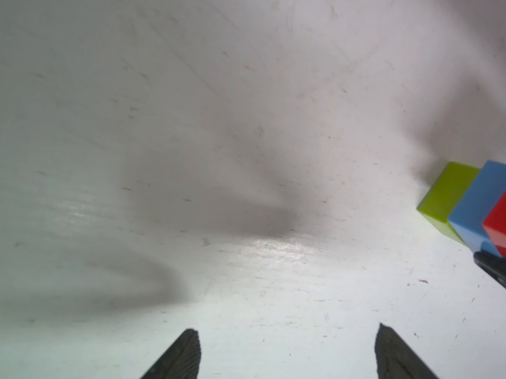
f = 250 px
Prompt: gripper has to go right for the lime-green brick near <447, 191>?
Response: Yes.

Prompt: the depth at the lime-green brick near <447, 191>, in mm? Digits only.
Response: 133

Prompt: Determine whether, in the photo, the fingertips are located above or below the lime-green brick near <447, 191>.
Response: Below.

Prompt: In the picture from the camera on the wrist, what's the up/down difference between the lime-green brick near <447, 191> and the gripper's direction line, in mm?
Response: up: 31

